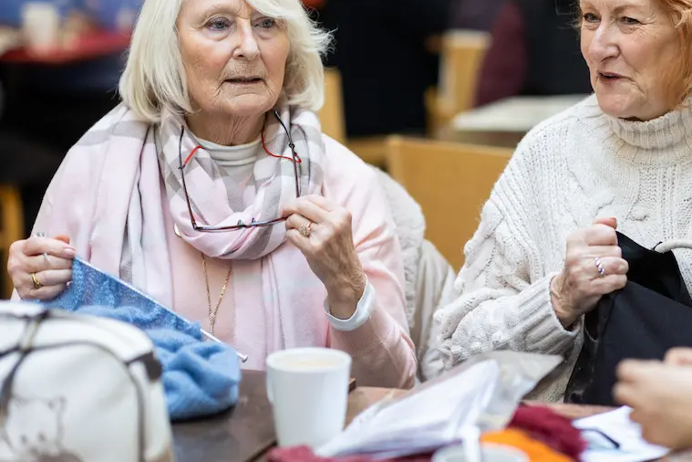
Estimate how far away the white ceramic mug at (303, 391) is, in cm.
150.1
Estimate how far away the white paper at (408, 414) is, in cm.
146.8
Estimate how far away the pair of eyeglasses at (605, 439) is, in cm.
154.3
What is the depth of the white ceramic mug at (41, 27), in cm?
501.2
